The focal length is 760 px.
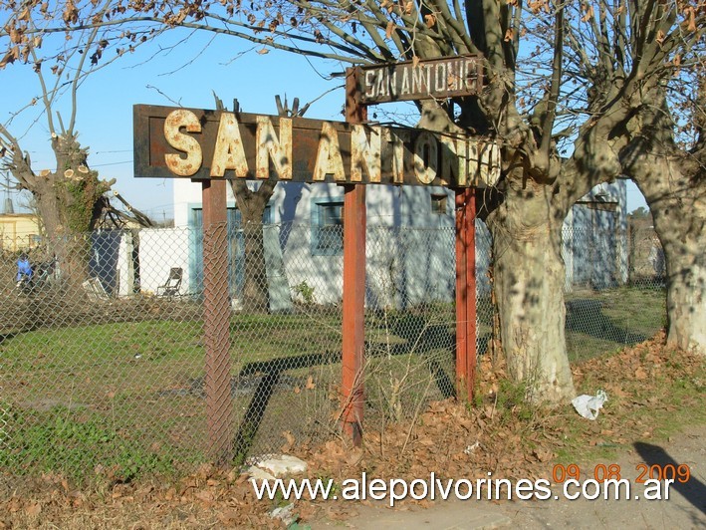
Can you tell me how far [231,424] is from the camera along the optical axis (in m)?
5.61

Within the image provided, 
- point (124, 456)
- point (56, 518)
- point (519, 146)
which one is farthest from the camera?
point (519, 146)

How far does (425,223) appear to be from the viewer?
18014 mm

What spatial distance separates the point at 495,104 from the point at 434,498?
361cm

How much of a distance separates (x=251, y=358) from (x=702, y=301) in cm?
614

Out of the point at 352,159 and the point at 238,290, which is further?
the point at 238,290

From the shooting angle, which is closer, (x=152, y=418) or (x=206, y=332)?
(x=206, y=332)

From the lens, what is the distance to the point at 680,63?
769 cm

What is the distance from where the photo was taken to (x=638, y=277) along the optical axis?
21401 mm

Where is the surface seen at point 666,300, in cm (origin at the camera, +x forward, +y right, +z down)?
(1061, 440, 50)

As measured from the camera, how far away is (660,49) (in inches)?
288

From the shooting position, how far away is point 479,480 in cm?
585

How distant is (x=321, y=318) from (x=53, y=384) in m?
2.90

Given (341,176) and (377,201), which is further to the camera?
(377,201)

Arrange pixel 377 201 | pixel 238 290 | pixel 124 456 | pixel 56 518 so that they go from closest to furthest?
pixel 56 518 → pixel 124 456 → pixel 238 290 → pixel 377 201

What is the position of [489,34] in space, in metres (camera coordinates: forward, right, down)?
(7.29, 1.31, -2.22)

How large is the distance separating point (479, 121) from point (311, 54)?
6.35ft

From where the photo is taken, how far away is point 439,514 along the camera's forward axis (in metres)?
5.25

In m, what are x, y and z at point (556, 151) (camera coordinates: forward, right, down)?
(7.84, 2.10, -1.17)

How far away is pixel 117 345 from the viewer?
11.1m

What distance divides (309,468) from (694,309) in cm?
666

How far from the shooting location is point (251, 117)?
5.72 m

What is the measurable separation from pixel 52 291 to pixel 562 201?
5062 millimetres
